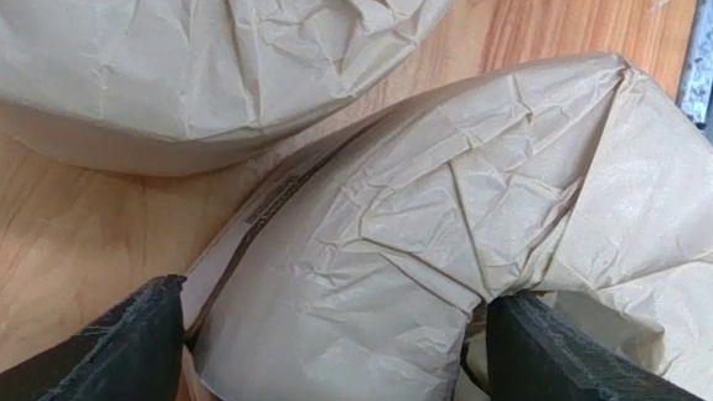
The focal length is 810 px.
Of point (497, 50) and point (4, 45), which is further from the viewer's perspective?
point (497, 50)

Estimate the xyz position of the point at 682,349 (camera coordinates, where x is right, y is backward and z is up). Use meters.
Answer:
(0.051, -0.127, -0.023)

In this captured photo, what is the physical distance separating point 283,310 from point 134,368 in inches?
0.90

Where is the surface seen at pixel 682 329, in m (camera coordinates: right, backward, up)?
(0.051, -0.127, -0.020)

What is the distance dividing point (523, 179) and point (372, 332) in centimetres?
3.2

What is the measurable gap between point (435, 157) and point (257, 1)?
0.114ft

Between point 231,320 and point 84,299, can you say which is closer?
point 231,320

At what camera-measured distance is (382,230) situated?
4.64 inches

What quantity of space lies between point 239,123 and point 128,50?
0.062 ft

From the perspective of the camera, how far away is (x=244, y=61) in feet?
0.382

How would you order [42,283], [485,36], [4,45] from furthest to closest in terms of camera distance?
[485,36] → [42,283] → [4,45]

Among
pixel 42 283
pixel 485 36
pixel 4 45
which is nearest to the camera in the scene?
pixel 4 45

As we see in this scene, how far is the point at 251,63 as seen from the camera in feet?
0.381

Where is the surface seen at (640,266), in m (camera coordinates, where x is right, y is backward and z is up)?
(0.044, -0.126, -0.010)

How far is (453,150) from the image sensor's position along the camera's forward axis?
122 mm

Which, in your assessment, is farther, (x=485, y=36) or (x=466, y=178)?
(x=485, y=36)

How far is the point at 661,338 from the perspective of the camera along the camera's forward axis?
4.96 inches

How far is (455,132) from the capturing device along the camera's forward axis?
0.123 metres

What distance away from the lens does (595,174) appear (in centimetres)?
12.5

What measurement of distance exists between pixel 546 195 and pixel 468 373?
0.102ft

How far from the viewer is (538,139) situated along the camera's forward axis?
0.124 m

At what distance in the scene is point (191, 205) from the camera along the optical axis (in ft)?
0.743
